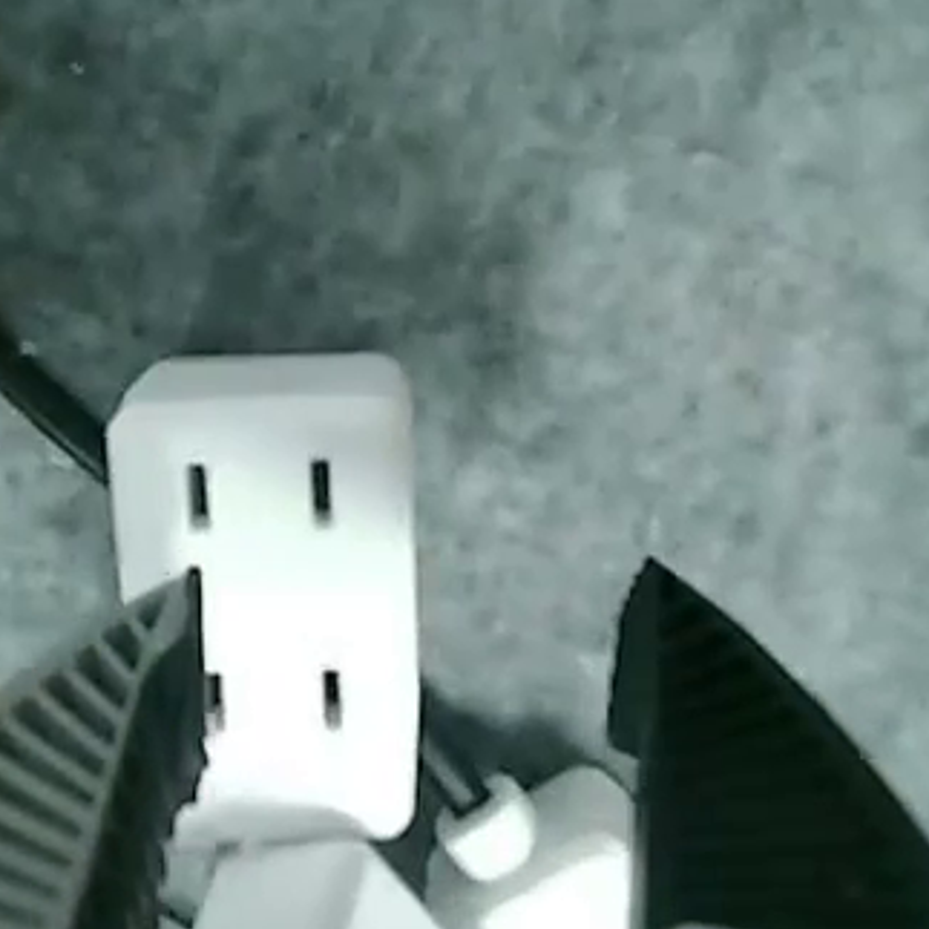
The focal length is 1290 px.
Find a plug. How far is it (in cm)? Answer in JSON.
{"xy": [260, 470], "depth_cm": 13.6}
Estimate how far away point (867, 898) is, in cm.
8.5
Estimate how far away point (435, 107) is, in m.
0.135
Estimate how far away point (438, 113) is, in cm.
13.5
